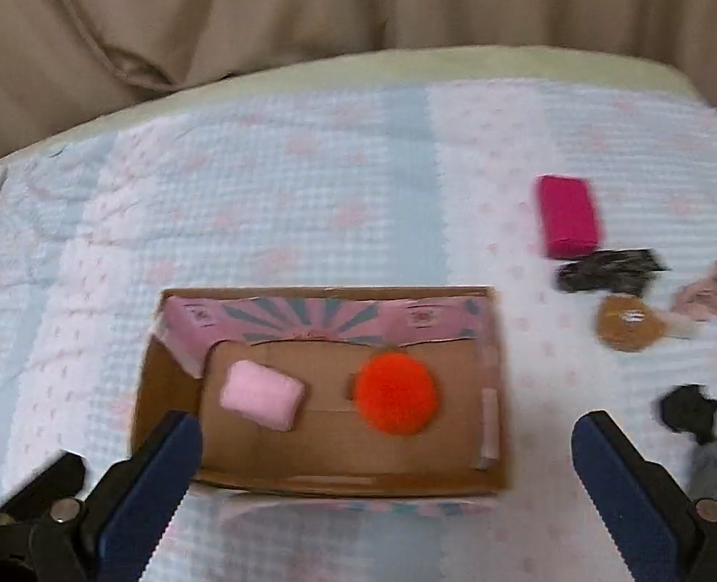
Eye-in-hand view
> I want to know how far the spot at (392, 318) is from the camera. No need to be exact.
15 in
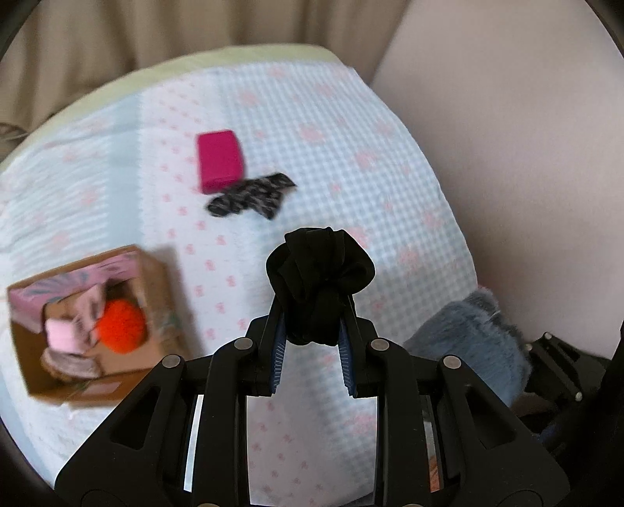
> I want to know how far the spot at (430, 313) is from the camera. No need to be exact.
13 in
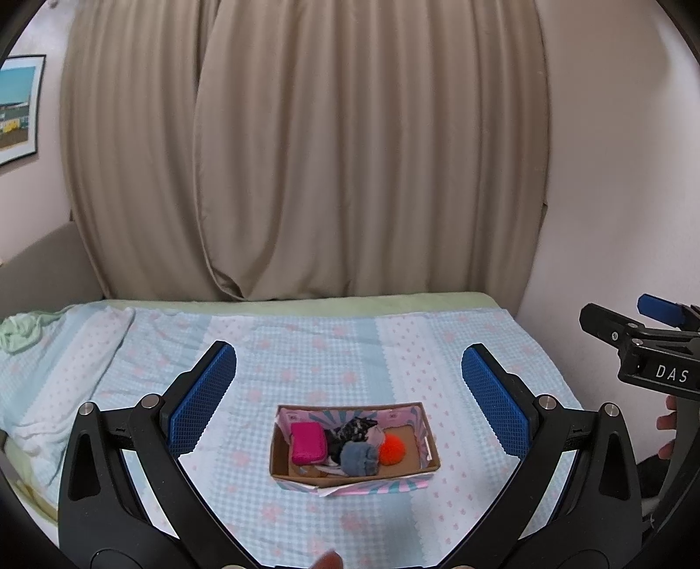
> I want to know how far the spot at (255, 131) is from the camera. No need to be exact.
28 in
